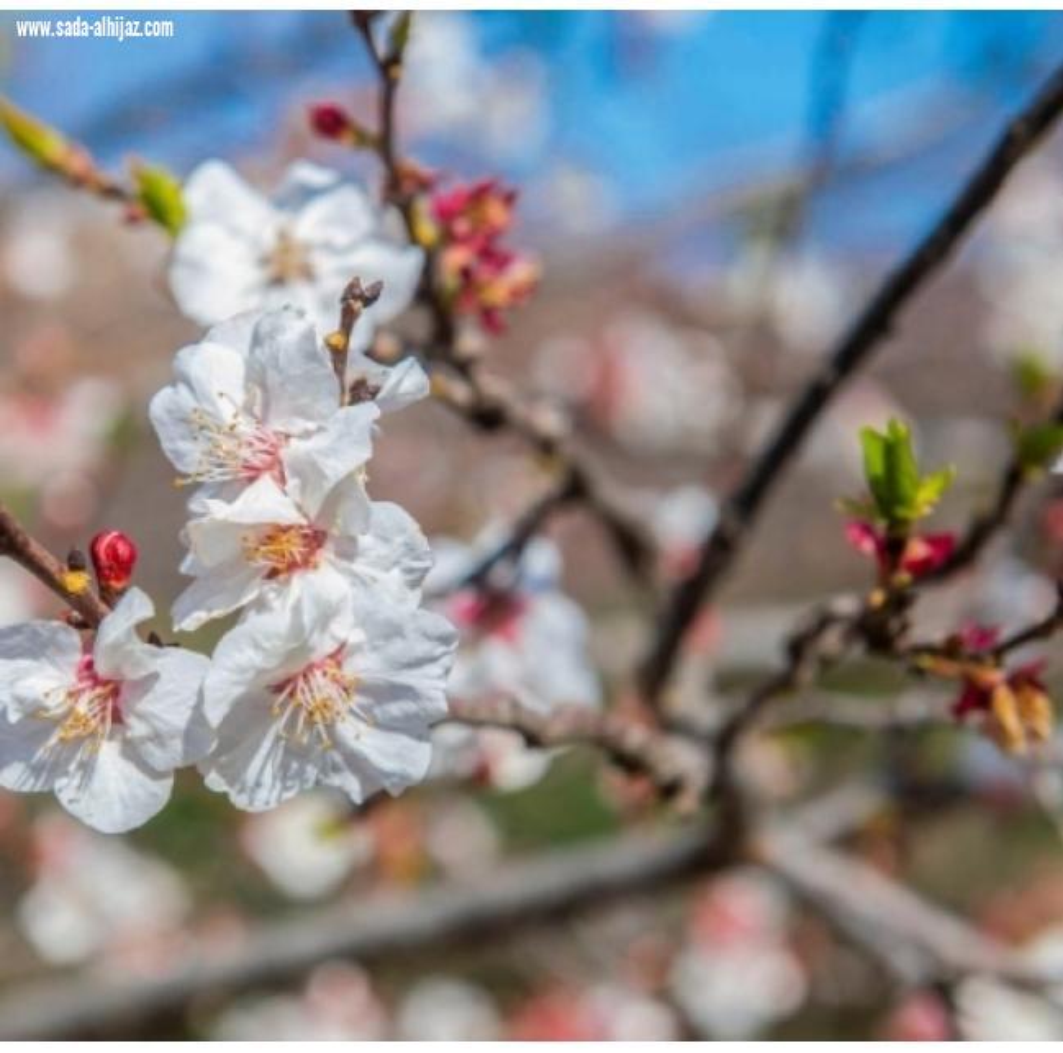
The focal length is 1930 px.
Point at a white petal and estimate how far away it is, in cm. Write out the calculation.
Location: (271, 647)
Edges: (203, 698), (339, 595)
Span in the image = sqrt((339 - 203)**2 + (698 - 595)**2) = 171 px
Actual span ~ 2.3 cm
Distance from the camera = focal length * actual span / span in the image = 1930 * 2.3 / 171 = 26.0 cm
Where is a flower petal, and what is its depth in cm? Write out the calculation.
Location: (167, 711)
Edges: (161, 770), (176, 649)
Span in the image = sqrt((176 - 161)**2 + (770 - 649)**2) = 122 px
Actual span ~ 1.7 cm
Distance from the camera = focal length * actual span / span in the image = 1930 * 1.7 / 122 = 26.9 cm
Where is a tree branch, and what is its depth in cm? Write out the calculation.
Location: (605, 737)
Edges: (451, 701), (706, 773)
Span in the image = sqrt((706 - 451)**2 + (773 - 701)**2) = 265 px
Actual span ~ 5.0 cm
Distance from the camera = focal length * actual span / span in the image = 1930 * 5.0 / 265 = 36.4 cm
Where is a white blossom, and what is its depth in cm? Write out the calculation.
Location: (297, 546)
Edges: (185, 559), (421, 536)
Span in the image = sqrt((421 - 185)**2 + (559 - 536)**2) = 237 px
Actual span ~ 3.2 cm
Distance from the camera = focal length * actual span / span in the image = 1930 * 3.2 / 237 = 26.1 cm
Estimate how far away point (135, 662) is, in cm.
26.8
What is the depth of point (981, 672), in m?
0.31
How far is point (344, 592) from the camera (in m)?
0.26
